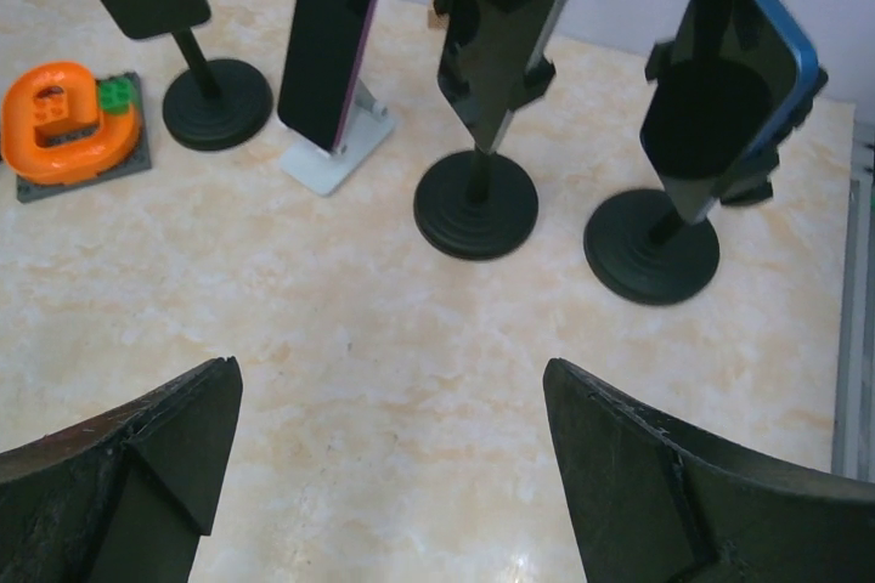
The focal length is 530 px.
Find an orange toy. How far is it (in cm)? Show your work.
Pixel: (49, 106)
Endpoints: (25, 178), (96, 86)
Size in pixels = √((96 - 25)² + (178 - 86)²) = 116 px
True size ≈ 11.6 cm
Depth = focal length × true size / size in pixels = 530 × 11.6 / 116 = 53.0 cm
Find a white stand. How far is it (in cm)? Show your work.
Pixel: (317, 167)
Endpoints: (300, 181), (379, 102)
Size in pixels = √((379 - 300)² + (181 - 102)²) = 112 px
True size ≈ 10.9 cm
Depth = focal length × true size / size in pixels = 530 × 10.9 / 112 = 51.6 cm
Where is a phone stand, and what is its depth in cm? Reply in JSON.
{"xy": [218, 102], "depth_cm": 52.4}
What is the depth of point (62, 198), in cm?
50.8
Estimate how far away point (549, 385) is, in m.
0.142
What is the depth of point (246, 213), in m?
0.494
